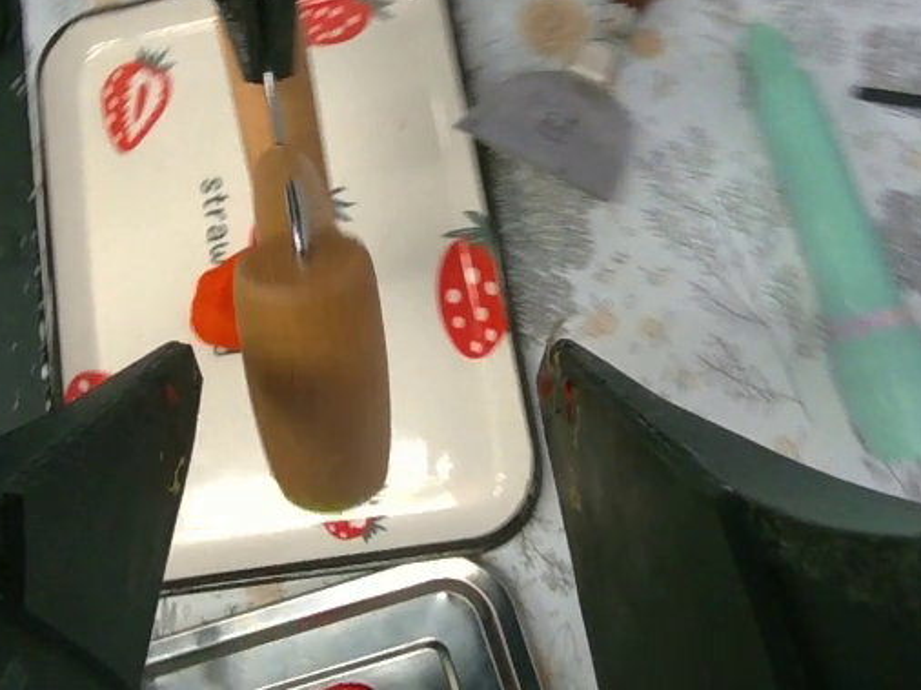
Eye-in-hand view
Which way should the roller slide to reach the nearer side edge of the photo, right or left? Answer: left
Which side of the image is free of the roller, left or right? Answer: right
For which would a laser rangefinder at the camera measure a shorter light flight time: the roller or the scraper? Answer: the roller
Were the photo printed and hung upside down on a wall, which of the scraper or the roller would be seen nearer the floor? Answer: the scraper
Cutting away the image from the top down, is the scraper gone before the roller? Answer: yes
Consider two claims. First: the scraper is farther from the lens than the roller. Second: the roller is farther from the lens than the scraper. Which one is correct, the first claim or the second claim? Answer: the first claim
